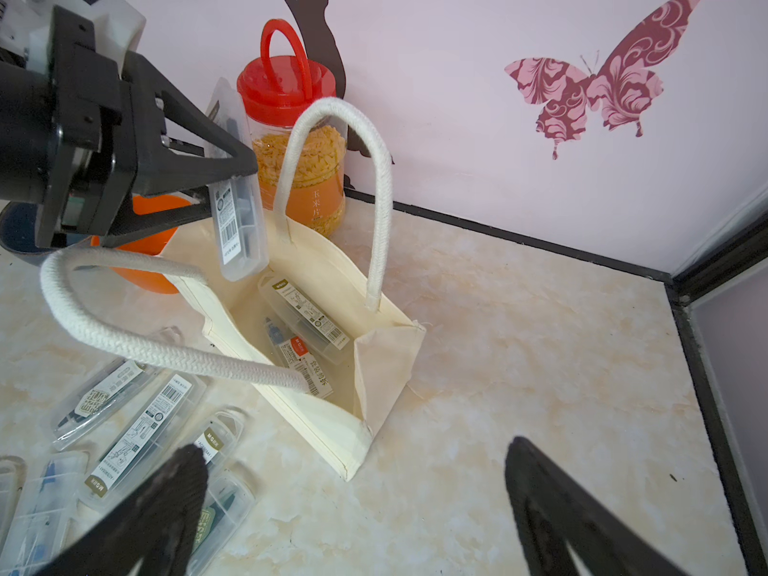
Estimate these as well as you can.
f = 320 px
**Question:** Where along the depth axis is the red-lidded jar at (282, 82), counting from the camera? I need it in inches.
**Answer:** I'd say 13.6 inches.

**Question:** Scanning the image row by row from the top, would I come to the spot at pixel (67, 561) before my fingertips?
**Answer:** No.

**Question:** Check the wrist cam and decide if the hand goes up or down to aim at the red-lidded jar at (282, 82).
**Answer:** Up.

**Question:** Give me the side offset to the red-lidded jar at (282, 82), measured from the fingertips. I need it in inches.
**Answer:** About 3.2 inches to the left, I think.

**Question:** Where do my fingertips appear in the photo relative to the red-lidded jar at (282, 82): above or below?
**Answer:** The fingertips appear below the red-lidded jar at (282, 82) in the photo.

